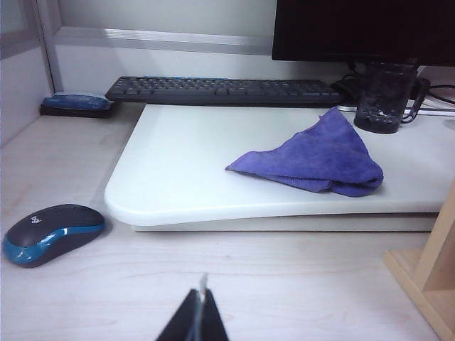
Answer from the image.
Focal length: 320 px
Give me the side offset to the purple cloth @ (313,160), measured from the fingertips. It's 4 inches to the right.
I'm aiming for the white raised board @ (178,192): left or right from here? Hmm, left.
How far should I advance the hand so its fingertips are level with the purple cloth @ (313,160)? That'd be 10 inches.
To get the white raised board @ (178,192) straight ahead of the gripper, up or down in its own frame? You'd move down.
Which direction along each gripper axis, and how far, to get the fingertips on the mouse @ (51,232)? It's 7 inches to the left, 5 inches down and 7 inches forward.
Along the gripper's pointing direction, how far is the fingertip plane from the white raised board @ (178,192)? Something like 9 inches.
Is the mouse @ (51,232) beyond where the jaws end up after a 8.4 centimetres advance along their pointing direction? Yes.
